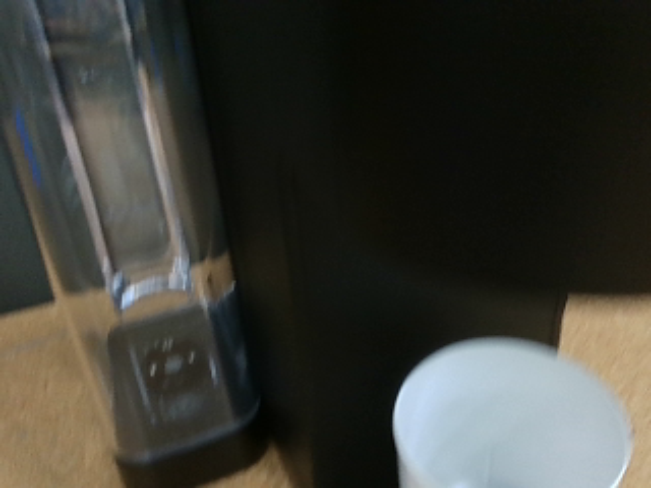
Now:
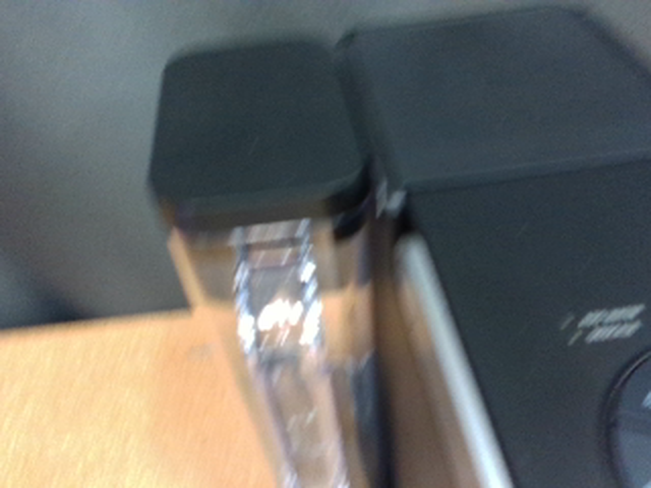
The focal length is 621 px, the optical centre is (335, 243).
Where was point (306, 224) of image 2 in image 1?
out of view
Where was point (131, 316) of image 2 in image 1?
out of view
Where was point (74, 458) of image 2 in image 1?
out of view
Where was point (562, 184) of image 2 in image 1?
out of view
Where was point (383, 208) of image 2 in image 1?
out of view
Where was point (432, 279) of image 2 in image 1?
out of view
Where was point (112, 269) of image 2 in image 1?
out of view
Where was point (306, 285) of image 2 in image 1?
out of view
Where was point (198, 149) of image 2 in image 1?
out of view
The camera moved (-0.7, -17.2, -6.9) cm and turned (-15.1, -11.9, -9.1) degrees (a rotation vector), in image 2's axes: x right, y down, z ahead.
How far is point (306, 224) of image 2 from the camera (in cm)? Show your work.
In image 1: out of view, so can't triangulate
Estimated depth ≈ 21.5 cm
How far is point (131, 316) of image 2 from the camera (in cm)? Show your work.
In image 1: out of view, so can't triangulate
Estimated depth ≈ 57.6 cm
